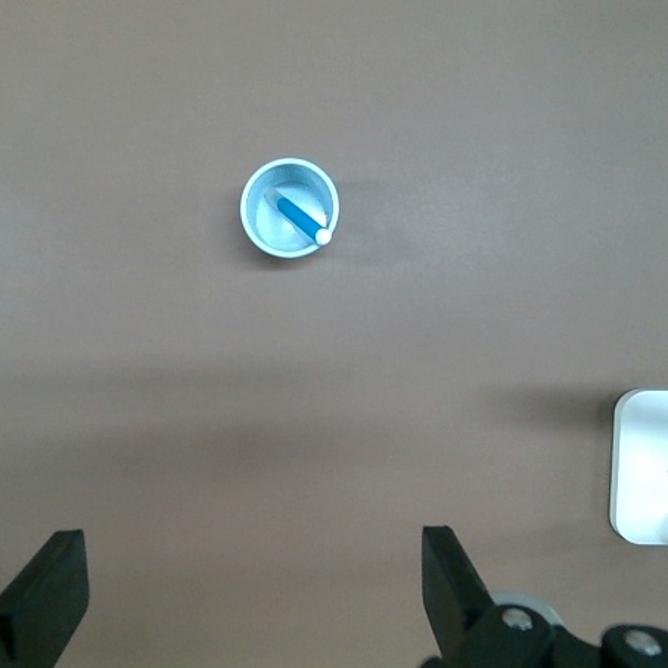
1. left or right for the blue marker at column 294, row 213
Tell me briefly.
right
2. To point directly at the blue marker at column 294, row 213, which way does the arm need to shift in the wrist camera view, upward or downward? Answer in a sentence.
It's up.
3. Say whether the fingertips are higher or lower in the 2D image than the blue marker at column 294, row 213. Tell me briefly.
In the 2D image, the fingertips appear lower than the blue marker at column 294, row 213.
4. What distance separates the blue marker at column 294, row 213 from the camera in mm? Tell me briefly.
Close to 553 millimetres.
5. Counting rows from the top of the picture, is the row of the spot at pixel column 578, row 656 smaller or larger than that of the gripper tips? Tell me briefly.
The row number is larger for the spot at pixel column 578, row 656.
